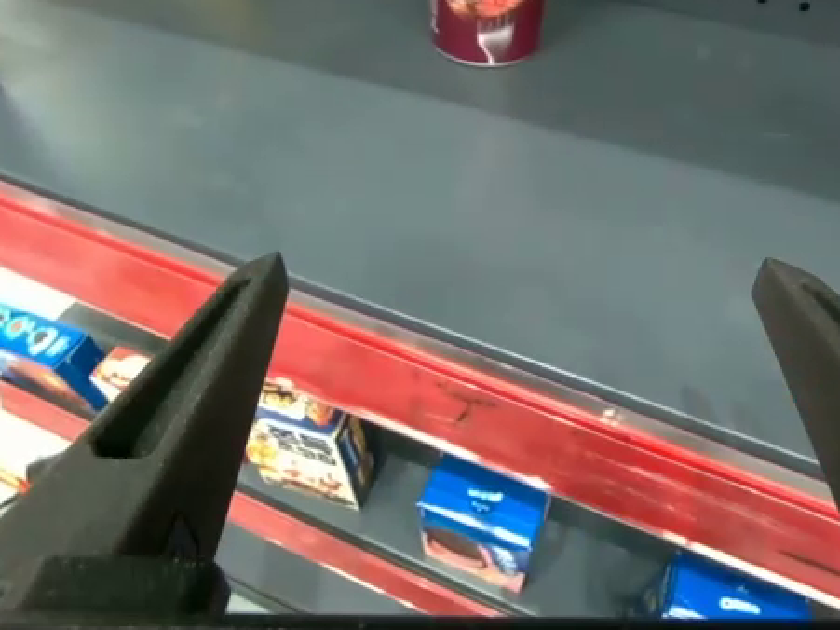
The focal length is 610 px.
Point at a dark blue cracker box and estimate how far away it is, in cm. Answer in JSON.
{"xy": [481, 511], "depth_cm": 50.2}
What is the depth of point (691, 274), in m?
0.278
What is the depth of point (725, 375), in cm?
24.6
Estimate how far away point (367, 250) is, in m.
0.285
